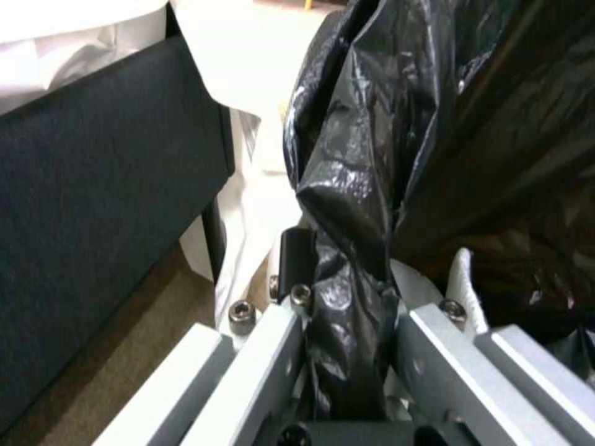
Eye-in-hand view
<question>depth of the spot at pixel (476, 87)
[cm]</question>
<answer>Roughly 10.9 cm from the viewpoint.</answer>
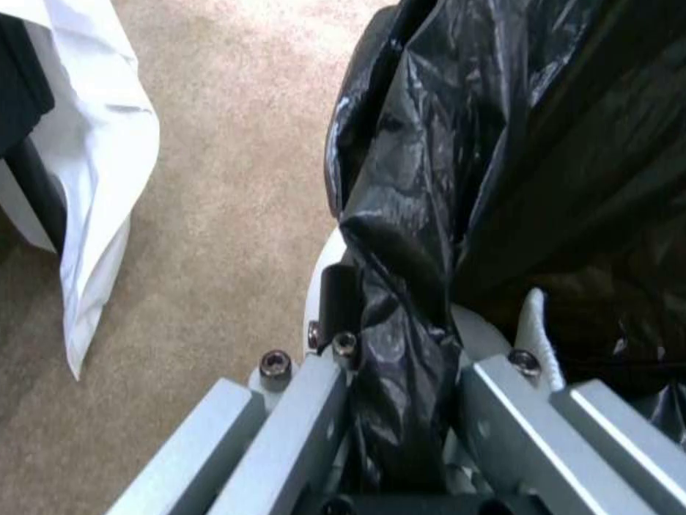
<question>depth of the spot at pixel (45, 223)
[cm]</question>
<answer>Roughly 36.7 cm from the viewpoint.</answer>
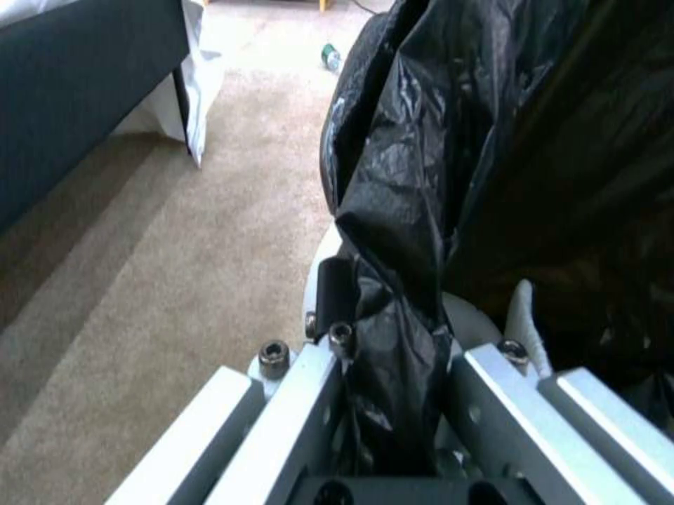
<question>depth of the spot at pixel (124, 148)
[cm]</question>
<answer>Roughly 92.8 cm from the viewpoint.</answer>
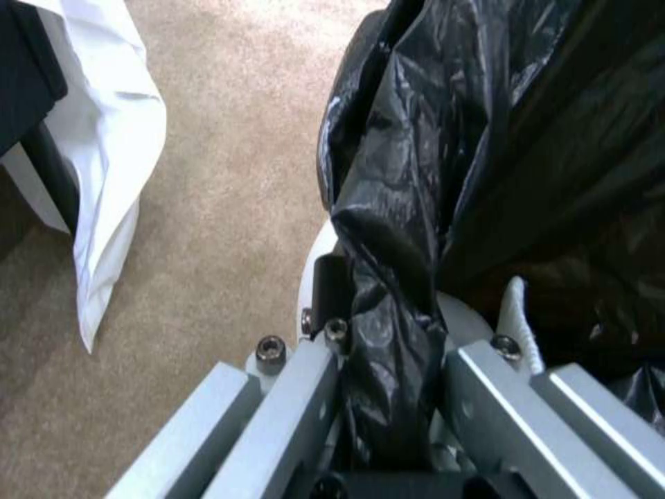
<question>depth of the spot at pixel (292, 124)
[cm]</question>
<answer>Roughly 63.4 cm from the viewpoint.</answer>
